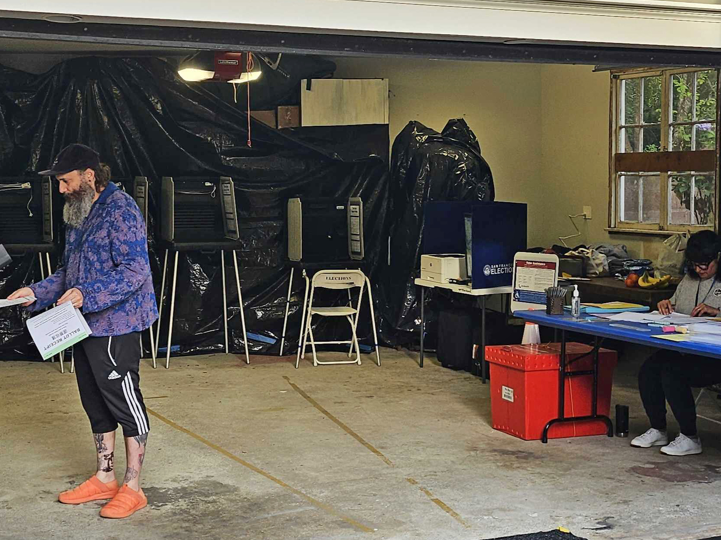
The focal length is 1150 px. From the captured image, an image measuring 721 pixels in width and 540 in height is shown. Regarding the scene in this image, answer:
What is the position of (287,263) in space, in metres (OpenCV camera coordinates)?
(-0.60, -0.05, 9.44)

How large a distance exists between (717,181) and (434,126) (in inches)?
111

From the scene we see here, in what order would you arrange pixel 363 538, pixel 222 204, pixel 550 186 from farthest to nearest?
pixel 550 186 → pixel 222 204 → pixel 363 538

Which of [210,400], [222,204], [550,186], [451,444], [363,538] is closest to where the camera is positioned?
[363,538]

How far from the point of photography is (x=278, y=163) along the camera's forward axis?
9.76 meters

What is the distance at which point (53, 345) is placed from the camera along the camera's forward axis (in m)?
4.70

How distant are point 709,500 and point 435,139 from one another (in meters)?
4.98

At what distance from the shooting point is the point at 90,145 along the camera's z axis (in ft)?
30.5

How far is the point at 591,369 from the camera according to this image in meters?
6.54

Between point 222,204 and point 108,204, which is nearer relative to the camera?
point 108,204

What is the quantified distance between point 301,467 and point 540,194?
5.84 meters

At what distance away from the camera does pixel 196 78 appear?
931cm

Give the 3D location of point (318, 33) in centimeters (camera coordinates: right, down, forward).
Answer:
(-15, -84, 409)

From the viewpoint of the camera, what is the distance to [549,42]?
4.55 meters

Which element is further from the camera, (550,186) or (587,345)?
(550,186)

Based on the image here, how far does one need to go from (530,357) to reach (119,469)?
2.30 metres

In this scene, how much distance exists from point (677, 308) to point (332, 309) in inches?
117

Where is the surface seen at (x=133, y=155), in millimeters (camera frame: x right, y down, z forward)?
(-1851, -937, 9373)

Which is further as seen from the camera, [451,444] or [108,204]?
[451,444]

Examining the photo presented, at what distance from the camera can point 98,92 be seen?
929 cm

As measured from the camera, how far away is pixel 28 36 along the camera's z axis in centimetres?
371

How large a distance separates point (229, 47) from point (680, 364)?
331cm

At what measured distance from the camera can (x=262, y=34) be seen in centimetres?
401
